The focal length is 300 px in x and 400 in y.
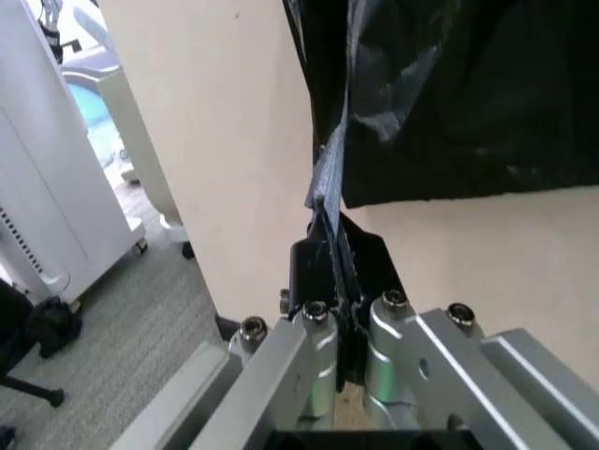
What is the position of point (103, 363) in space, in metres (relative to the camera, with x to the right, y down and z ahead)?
(-0.532, 0.280, 0.835)

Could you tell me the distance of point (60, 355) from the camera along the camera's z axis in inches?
35.81

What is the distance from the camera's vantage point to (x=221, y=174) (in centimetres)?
51.7

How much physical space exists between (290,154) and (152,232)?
114.3cm

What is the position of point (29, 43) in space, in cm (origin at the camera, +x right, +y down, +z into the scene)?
(-78.1, -40.5, 88.6)

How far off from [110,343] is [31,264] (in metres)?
0.306

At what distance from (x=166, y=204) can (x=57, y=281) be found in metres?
0.375

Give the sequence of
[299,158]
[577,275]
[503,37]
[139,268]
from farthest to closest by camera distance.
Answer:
[139,268] → [299,158] → [577,275] → [503,37]

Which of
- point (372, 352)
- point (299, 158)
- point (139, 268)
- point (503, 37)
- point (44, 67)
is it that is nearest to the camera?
point (372, 352)

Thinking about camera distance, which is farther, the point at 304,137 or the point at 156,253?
the point at 156,253

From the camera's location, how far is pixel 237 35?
38.6 cm

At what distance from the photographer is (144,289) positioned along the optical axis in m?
1.048

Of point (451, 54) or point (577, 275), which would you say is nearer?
point (451, 54)

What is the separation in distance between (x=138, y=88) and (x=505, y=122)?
1.772 ft

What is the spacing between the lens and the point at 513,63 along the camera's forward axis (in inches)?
8.69

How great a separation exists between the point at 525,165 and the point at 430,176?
72 mm

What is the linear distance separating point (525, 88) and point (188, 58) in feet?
1.342

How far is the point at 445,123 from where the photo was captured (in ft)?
0.842

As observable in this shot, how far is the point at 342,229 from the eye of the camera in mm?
129

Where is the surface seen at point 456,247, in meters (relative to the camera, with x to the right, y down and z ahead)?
(0.191, 0.017, 0.361)

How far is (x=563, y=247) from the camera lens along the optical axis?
303 millimetres

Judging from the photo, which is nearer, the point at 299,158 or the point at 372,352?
the point at 372,352

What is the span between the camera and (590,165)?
217 millimetres
